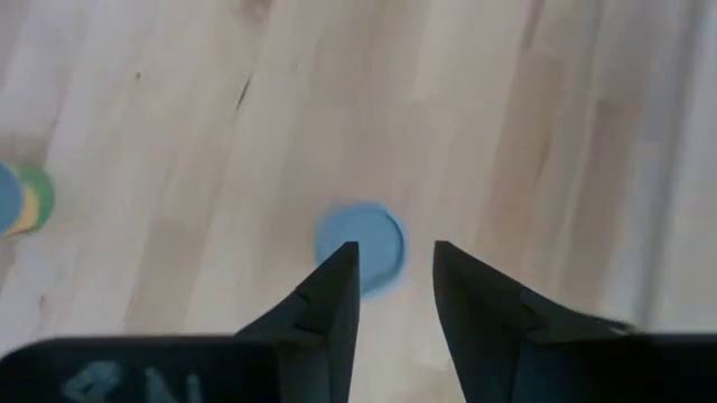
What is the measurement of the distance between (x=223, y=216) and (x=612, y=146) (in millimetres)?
386

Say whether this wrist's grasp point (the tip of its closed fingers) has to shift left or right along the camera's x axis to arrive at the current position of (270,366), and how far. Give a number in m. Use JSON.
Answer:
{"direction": "left", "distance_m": 0.019}

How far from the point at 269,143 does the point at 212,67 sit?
3.30 inches

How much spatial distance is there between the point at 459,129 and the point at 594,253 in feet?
0.604

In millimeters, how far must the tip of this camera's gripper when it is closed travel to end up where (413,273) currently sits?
231

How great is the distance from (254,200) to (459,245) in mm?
192

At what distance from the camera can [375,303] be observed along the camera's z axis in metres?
0.325

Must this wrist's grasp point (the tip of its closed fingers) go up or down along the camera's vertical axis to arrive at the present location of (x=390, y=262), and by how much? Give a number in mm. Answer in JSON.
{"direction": "down", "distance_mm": 25}

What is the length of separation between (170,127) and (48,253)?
14.3 cm

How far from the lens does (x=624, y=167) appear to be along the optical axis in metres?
0.364

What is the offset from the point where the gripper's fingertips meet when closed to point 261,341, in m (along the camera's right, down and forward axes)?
(-0.020, -0.005, -0.076)

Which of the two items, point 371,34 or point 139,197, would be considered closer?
point 139,197

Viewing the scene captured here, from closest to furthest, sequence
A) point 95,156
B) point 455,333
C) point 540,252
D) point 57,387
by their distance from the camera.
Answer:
1. point 57,387
2. point 455,333
3. point 95,156
4. point 540,252

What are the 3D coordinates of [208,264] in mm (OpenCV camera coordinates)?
(-128, 57, 308)

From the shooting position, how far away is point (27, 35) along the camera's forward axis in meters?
0.298

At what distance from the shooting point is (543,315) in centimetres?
6.3

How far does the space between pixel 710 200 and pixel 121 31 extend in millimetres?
598

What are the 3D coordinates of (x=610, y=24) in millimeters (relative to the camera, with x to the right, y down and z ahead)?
(263, -182, 370)

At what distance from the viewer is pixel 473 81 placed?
34.8 cm

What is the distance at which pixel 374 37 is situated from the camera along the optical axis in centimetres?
33.7

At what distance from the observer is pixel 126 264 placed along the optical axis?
0.982ft

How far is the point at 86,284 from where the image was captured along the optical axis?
295mm

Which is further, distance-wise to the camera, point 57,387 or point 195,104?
point 195,104

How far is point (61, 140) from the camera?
29.8 centimetres

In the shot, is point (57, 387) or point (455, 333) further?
point (455, 333)

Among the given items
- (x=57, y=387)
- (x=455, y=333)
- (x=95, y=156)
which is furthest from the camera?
(x=95, y=156)

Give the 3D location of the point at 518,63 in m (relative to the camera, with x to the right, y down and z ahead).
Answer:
(0.159, -0.134, 0.355)
